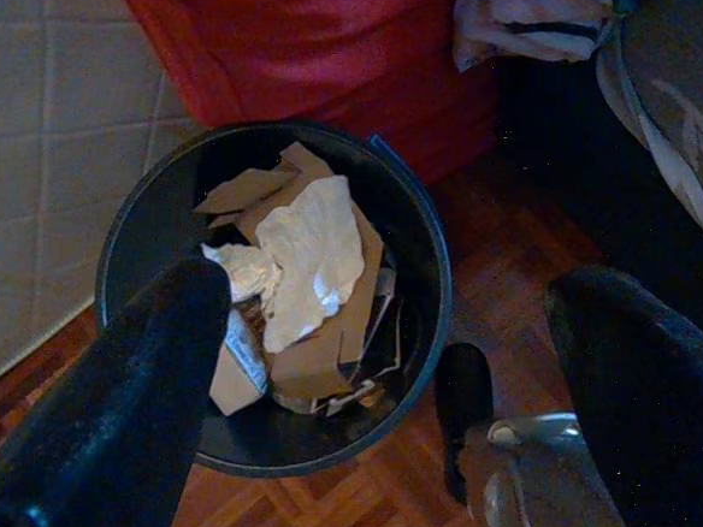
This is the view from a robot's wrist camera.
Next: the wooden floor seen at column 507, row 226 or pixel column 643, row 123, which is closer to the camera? Pixel column 643, row 123
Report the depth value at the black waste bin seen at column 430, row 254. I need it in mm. 357 mm
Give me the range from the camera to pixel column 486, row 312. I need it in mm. 608 mm
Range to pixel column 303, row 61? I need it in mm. 289 mm
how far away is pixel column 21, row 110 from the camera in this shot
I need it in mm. 309 mm
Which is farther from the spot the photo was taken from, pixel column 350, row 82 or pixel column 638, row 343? Pixel column 350, row 82
